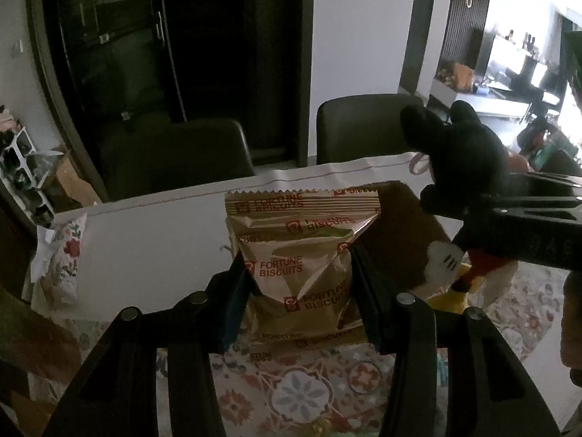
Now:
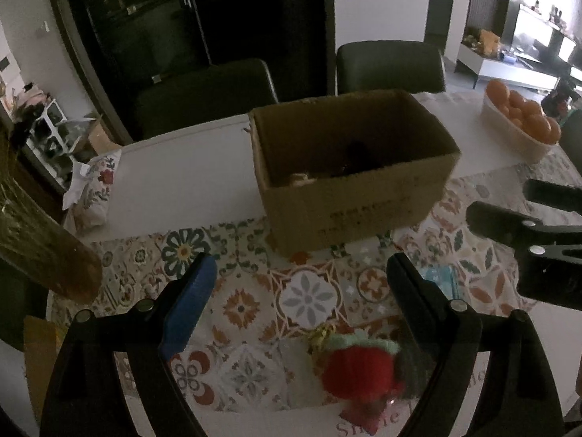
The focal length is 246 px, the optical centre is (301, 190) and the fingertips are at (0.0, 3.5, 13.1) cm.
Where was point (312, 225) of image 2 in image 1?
[297, 330]
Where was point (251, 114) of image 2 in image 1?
[226, 204]
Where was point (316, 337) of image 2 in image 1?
[313, 434]
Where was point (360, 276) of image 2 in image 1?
[351, 372]
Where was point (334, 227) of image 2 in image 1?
[320, 332]
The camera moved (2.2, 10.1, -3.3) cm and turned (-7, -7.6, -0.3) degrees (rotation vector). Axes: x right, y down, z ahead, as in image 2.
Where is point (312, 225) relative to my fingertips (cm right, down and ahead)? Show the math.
Match in image 1: (297, 330)
Lens distortion: too large to triangulate
Estimated depth ≈ 28.2 cm
Right of the camera = (x - centre x) * depth / focal length = (312 - 301) * 28.2 / 246 = 1.3 cm
Down from the camera = (y - centre y) * depth / focal length = (225 - 190) * 28.2 / 246 = 4.0 cm
Offset = (right, down, depth) - fingertips = (1.3, 4.0, 28.2) - (0.0, 3.5, 13.1) = (1.3, 0.5, 15.1) cm
Would closing now pinch that exact spot? no
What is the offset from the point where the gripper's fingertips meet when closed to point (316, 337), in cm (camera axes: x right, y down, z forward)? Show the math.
Match in image 1: (313, 434)
Lens distortion: too large to triangulate
Estimated depth ≈ 25.4 cm
Right of the camera ≈ 1.7 cm
Down from the camera ≈ 17.5 cm
Offset = (right, down, depth) - fingertips = (1.7, 17.5, 25.4) - (0.0, 3.5, 13.1) = (1.7, 14.0, 12.3) cm
Would closing now pinch that exact spot? no
